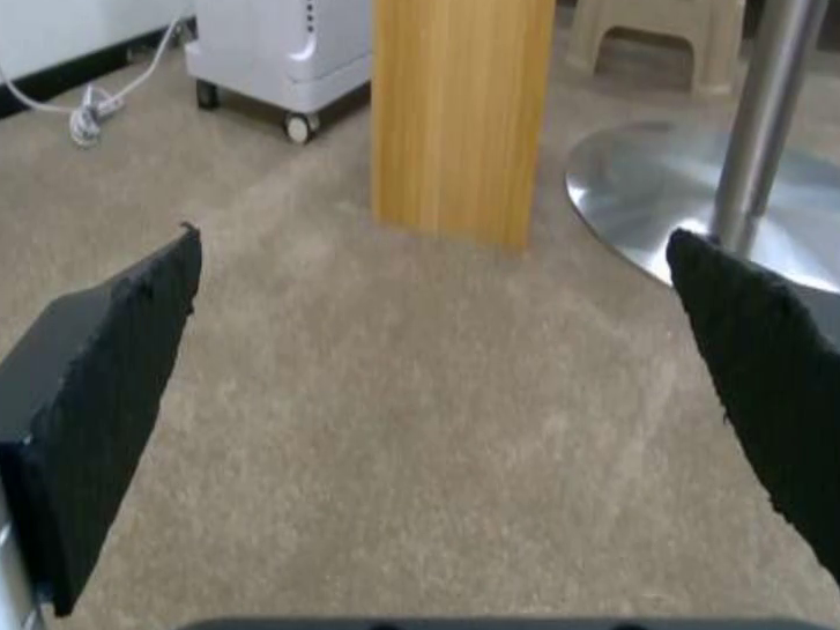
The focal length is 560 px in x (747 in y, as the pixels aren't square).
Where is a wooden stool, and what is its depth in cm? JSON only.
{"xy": [466, 32], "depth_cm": 69.7}
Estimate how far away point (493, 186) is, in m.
0.760
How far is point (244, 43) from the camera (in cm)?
102.8
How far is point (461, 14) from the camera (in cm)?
69.1
